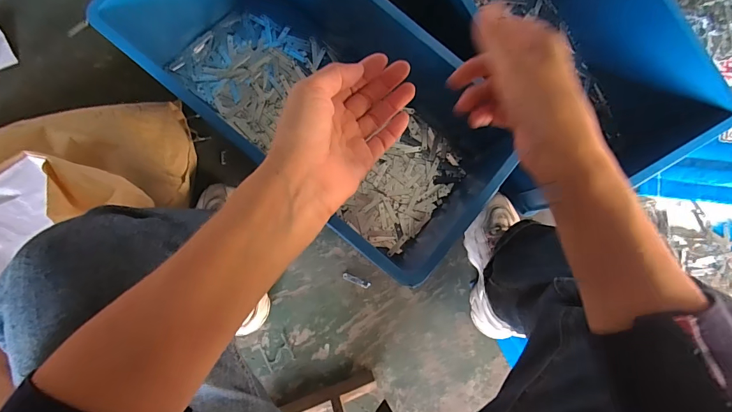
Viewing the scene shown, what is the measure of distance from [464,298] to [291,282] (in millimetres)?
323

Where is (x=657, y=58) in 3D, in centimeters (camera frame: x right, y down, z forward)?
(49.8, -25.1, 66.7)

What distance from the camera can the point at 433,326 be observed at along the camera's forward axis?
72.9cm

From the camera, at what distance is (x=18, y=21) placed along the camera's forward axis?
0.737 m

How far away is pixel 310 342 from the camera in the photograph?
709mm

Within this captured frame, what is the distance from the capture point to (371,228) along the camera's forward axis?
28.42 inches

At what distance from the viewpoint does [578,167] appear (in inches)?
8.45

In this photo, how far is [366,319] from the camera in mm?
715

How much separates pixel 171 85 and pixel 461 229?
1.498ft

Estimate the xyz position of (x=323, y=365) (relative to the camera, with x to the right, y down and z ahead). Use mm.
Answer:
(-76, 288, 704)

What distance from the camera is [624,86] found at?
2.415 ft

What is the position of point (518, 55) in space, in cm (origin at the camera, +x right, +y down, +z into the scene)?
(8.9, -8.8, 22.9)

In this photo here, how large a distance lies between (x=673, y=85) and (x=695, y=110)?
5.7 centimetres

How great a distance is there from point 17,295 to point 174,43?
23.70 inches

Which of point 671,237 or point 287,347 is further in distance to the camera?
point 671,237

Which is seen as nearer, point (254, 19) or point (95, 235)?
point (95, 235)

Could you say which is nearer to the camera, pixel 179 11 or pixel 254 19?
pixel 179 11

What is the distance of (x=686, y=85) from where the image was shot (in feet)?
2.102

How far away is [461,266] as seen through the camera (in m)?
0.738

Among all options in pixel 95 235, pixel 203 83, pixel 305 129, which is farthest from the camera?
pixel 203 83

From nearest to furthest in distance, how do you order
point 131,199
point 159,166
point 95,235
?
1. point 95,235
2. point 131,199
3. point 159,166

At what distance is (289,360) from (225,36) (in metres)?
0.616

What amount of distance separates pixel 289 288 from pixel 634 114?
724 mm
